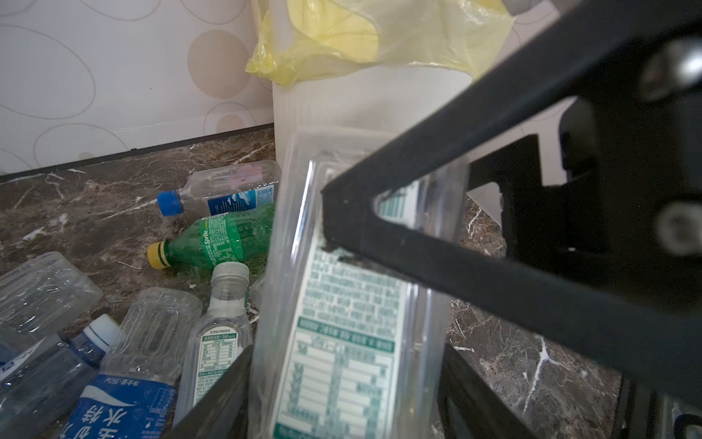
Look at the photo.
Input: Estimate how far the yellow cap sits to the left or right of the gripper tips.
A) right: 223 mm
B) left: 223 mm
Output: B)
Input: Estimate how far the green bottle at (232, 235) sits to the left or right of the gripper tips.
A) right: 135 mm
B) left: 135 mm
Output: B)
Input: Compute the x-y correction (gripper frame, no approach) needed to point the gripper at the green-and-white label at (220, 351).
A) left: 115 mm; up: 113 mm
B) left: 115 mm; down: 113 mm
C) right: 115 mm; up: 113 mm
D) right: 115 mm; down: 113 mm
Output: B)
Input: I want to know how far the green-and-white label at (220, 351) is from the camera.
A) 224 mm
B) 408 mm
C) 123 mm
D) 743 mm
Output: A)
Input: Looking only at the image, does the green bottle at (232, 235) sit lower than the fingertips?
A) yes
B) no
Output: B)
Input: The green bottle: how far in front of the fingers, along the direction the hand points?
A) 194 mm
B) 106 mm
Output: A)
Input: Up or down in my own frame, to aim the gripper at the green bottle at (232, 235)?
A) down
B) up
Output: A)
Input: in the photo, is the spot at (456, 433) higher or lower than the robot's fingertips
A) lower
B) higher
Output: A)
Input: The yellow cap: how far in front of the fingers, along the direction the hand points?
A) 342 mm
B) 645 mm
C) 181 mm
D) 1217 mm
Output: C)
